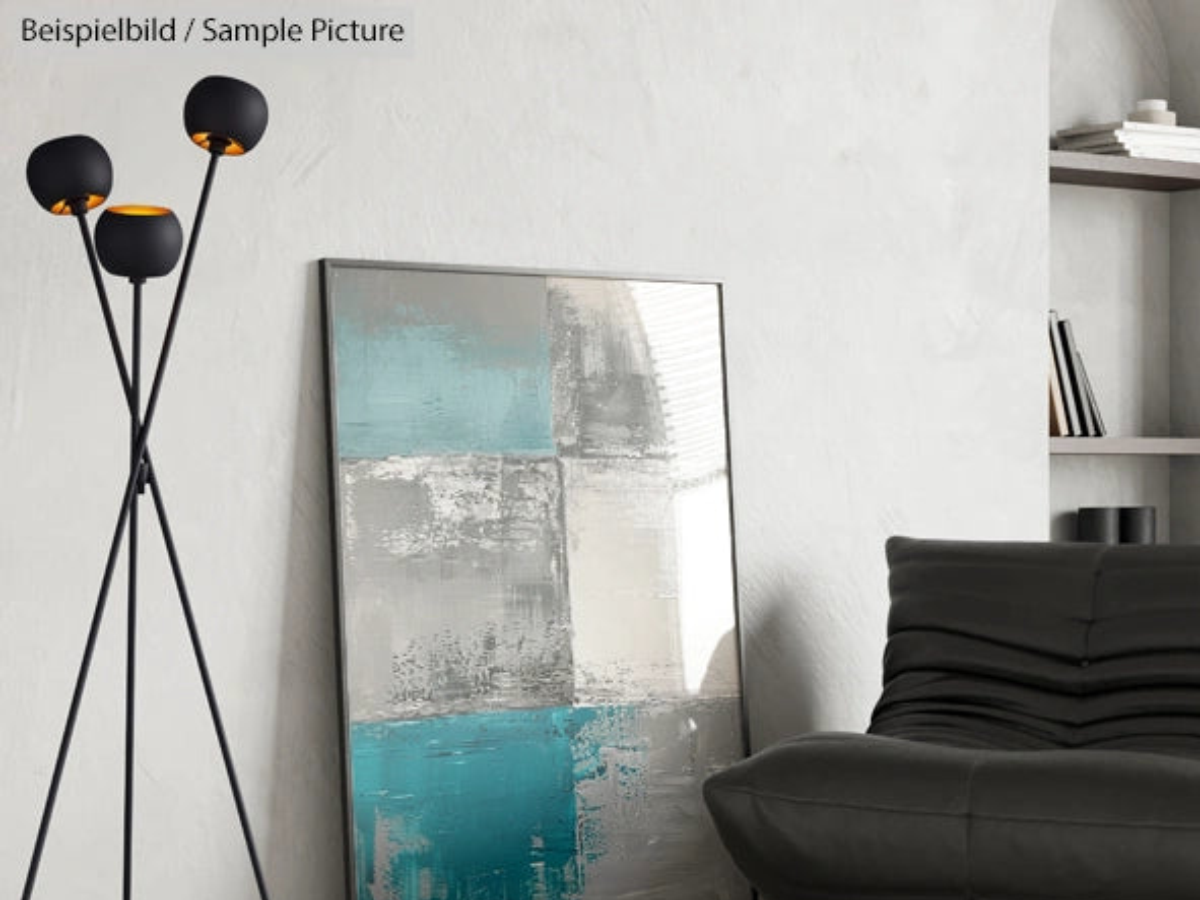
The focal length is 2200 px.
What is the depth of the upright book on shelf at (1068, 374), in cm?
590.6
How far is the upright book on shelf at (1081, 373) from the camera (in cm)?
594.9
